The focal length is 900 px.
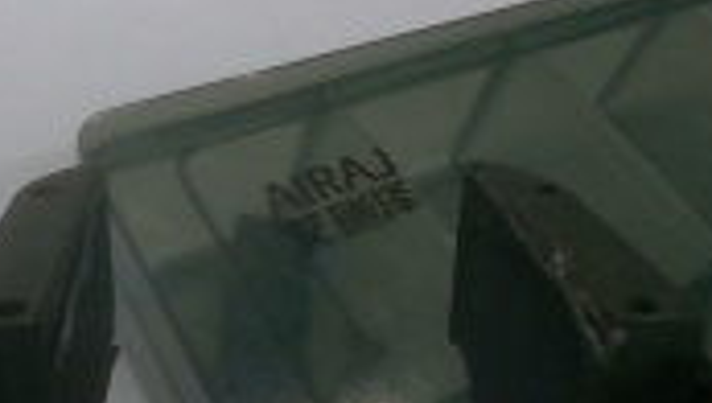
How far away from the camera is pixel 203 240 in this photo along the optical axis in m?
0.143

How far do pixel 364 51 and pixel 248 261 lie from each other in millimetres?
57

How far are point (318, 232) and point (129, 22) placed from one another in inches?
4.36

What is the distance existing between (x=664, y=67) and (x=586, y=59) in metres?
0.018

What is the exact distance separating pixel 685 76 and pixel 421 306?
0.095 meters

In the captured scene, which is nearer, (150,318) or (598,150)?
(150,318)

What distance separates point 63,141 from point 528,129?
102mm

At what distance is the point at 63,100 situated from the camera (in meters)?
0.209

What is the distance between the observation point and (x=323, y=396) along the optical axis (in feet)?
0.432

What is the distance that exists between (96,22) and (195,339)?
0.127 metres

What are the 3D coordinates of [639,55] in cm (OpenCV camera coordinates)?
(6.1, -3.2, 20.9)

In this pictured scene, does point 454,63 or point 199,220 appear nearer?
point 199,220

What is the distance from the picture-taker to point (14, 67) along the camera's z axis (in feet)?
0.693

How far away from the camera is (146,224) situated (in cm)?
14.1

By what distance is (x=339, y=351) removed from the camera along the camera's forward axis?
13.7 cm

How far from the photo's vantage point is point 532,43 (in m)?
0.201

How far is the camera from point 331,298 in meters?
0.143

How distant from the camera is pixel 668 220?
17.8 cm

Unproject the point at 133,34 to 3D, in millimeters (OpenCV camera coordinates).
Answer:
(-59, -44, 229)

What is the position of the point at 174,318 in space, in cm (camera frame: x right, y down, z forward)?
(-2.7, 1.8, 13.2)
